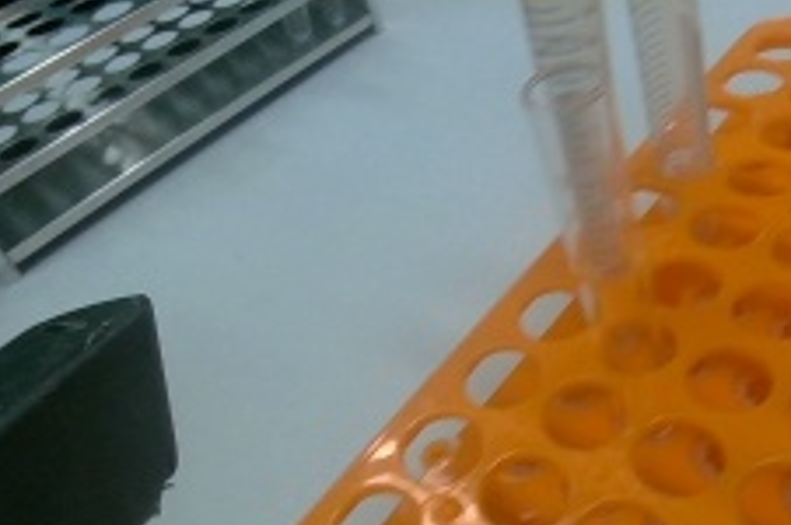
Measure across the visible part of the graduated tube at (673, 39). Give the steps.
True size ≈ 1.5 cm
Edges: (635, 43), (698, 37)
Size in the image = √((698 − 635)² + (43 − 37)²) = 63 px
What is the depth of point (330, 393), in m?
0.253
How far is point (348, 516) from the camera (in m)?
0.173
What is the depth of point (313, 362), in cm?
26.4
